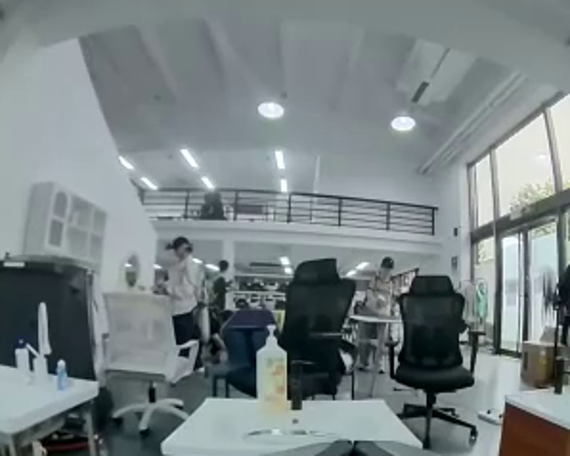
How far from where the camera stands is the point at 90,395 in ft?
3.259

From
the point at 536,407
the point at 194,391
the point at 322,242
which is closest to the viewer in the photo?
the point at 536,407

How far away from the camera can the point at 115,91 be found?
6.271 metres

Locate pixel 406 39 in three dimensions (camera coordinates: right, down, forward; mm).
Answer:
(1960, -3480, 4663)

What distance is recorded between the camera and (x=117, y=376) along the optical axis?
1.607m

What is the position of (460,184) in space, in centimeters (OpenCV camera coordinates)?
(395.7, -116.5, 603.4)

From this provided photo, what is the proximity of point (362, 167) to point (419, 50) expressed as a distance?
3.392 metres

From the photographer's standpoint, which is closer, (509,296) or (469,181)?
(509,296)

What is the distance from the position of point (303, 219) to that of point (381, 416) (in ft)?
21.391

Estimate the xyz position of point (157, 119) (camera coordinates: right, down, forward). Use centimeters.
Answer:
(-316.2, -272.6, 724.5)

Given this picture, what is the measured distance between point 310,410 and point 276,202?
22.048 ft

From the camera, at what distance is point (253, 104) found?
6.913 m

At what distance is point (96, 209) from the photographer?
11.033ft

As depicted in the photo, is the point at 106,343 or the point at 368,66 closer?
the point at 106,343

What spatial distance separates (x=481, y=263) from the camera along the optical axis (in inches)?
205.09

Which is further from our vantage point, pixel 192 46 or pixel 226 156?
pixel 226 156

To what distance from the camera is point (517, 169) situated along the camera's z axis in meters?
4.464

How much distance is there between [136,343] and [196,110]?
257.70 inches

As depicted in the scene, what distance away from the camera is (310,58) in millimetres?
5679

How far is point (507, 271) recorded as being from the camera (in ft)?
14.379

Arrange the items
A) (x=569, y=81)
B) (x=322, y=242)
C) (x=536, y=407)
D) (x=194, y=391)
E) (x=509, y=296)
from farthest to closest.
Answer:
1. (x=322, y=242)
2. (x=509, y=296)
3. (x=194, y=391)
4. (x=569, y=81)
5. (x=536, y=407)

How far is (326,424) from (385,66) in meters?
6.335

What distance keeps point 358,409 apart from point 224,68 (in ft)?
22.058
